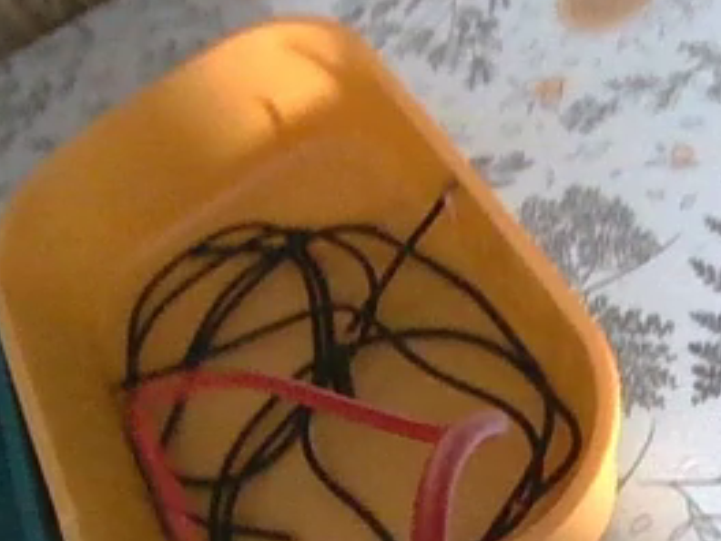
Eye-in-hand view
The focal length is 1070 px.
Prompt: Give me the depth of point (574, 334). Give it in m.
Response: Looks like 0.295 m.

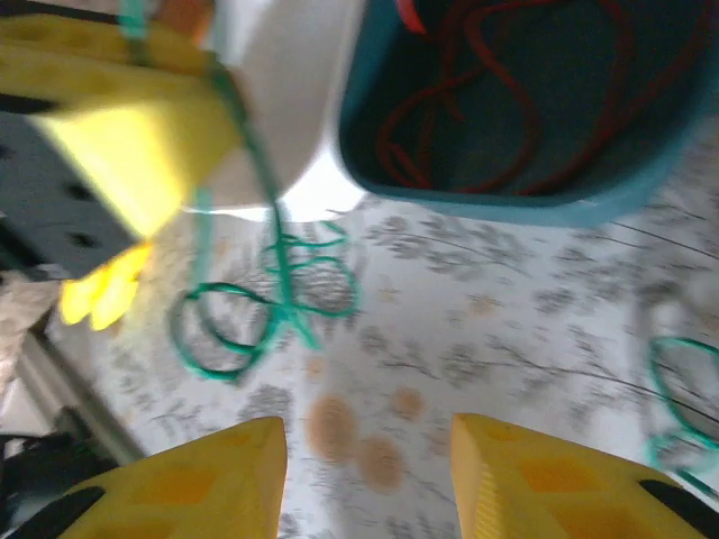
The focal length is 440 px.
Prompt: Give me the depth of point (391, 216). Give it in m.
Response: Looks like 0.282 m.

